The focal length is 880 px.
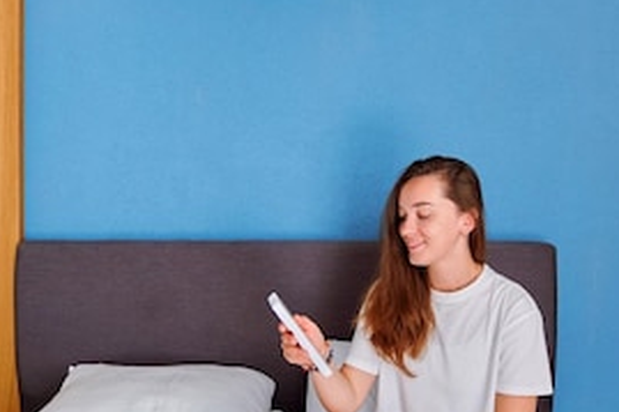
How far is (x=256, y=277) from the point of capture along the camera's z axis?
2.66 metres

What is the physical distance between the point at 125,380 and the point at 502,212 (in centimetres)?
125

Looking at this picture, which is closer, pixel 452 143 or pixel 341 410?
pixel 341 410

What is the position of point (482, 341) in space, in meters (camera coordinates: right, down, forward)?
(0.39, 0.31, 2.00)

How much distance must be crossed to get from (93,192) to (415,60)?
3.55ft

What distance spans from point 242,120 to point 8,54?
737 millimetres

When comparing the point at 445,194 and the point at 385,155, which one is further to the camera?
the point at 385,155

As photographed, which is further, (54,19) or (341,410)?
(54,19)

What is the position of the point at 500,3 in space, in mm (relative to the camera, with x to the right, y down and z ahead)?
(593, -629, 2720)

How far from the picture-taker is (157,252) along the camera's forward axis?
2656 millimetres

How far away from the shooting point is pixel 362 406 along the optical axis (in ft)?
7.37

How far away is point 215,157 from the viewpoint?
2727 mm

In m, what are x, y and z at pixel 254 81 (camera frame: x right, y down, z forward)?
(-0.17, -0.39, 2.72)

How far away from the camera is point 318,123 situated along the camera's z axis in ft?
8.93

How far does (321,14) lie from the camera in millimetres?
2714

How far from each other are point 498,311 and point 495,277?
108 millimetres

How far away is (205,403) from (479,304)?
0.77 meters

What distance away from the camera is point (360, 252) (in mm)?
2657

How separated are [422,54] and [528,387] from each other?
1199 mm

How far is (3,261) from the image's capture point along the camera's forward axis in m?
2.68

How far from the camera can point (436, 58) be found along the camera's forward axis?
107 inches
